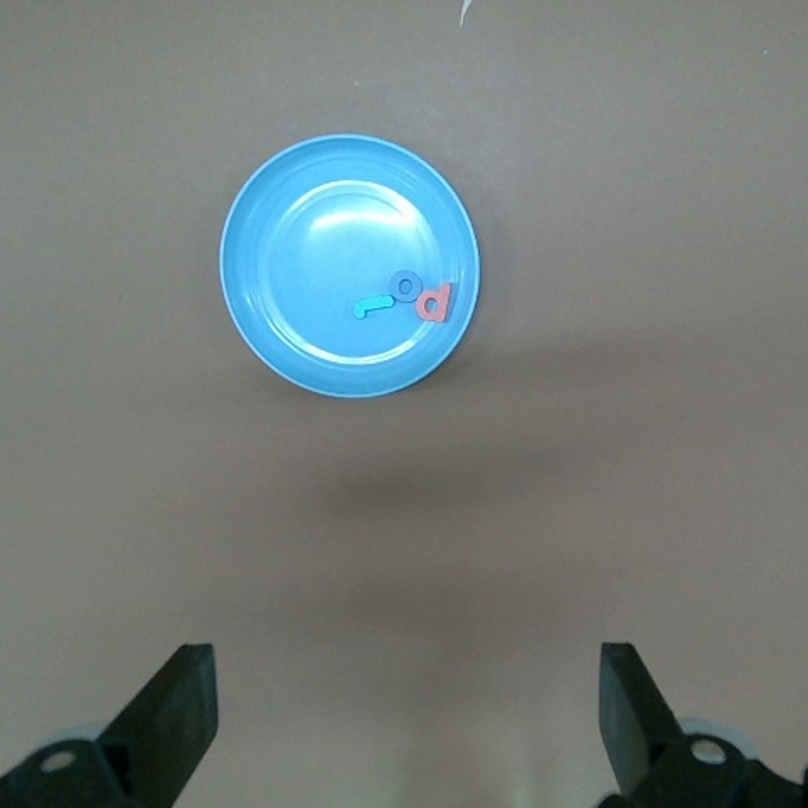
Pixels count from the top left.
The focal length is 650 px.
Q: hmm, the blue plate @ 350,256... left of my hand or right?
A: left
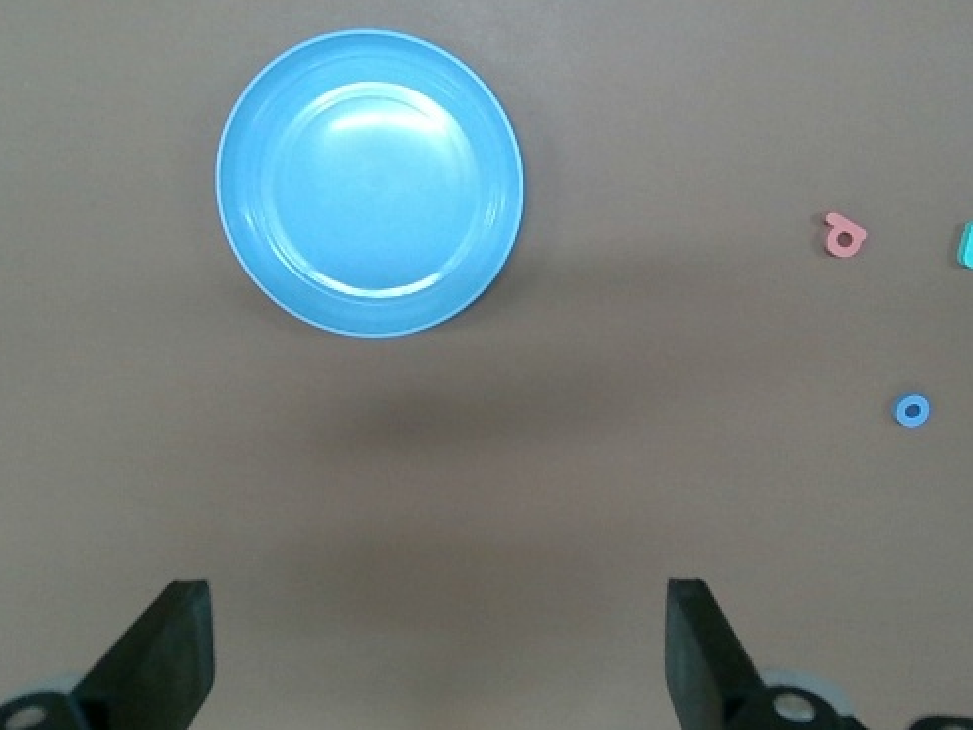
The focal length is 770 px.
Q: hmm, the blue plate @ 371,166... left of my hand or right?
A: left
